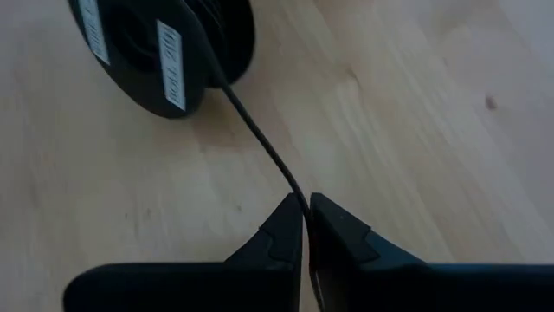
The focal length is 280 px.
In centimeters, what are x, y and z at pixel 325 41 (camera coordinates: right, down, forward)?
(2.6, -6.3, 15.2)

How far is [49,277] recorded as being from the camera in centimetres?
13.2

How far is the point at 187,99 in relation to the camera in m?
0.118

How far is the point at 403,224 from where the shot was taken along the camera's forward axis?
12.7 centimetres

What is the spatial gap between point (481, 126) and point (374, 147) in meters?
0.053

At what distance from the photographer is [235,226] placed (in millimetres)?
132

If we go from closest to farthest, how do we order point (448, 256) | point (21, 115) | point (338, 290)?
point (338, 290)
point (448, 256)
point (21, 115)

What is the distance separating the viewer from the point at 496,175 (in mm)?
129

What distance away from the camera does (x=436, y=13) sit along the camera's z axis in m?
0.151

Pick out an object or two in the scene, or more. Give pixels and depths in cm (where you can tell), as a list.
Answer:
- black spool (164, 52): 10.9 cm
- single strand (282, 165)

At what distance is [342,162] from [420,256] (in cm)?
5.4

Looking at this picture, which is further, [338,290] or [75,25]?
[75,25]

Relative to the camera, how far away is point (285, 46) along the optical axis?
15.3 cm

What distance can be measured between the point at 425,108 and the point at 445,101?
0.011 metres

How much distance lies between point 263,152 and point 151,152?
2.29 inches

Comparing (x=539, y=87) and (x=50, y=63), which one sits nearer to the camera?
(x=539, y=87)

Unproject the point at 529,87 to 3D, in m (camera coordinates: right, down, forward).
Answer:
(0.124, -0.035, 0.138)

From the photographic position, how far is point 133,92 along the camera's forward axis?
0.129 meters
